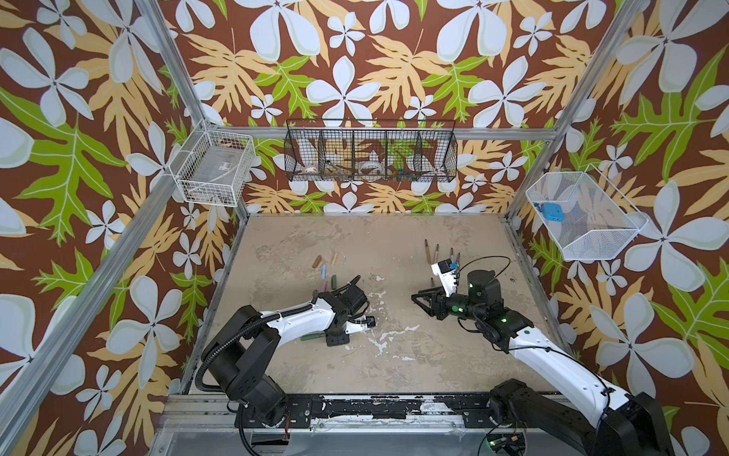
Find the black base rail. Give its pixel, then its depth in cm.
(323, 410), 76.3 cm
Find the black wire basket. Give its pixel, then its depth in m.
(371, 151), 1.008 m
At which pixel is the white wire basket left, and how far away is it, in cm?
(215, 167), 87.3 cm
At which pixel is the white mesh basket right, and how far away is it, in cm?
(583, 213), 84.8 cm
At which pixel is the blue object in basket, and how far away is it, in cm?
(551, 211), 87.1 cm
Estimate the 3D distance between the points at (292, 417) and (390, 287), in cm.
48.9
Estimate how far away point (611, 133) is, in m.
0.752
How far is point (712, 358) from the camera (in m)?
0.525
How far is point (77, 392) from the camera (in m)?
0.521
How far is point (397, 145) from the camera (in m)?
0.967
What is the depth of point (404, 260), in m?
1.076
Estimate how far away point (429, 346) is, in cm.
87.2
